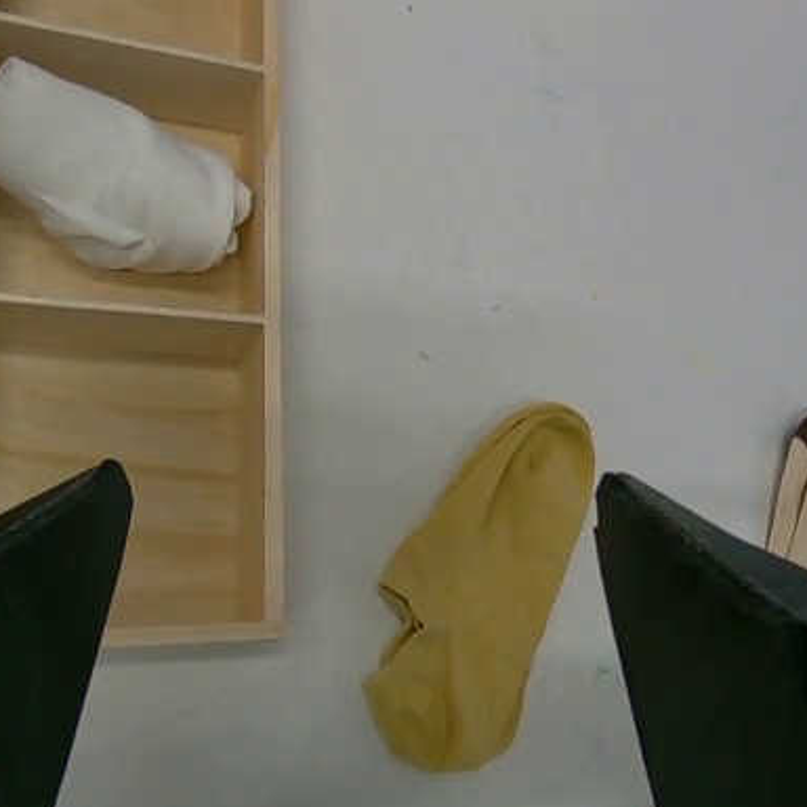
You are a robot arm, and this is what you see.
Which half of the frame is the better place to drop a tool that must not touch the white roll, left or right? Right
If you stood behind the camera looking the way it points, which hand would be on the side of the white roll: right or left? Left
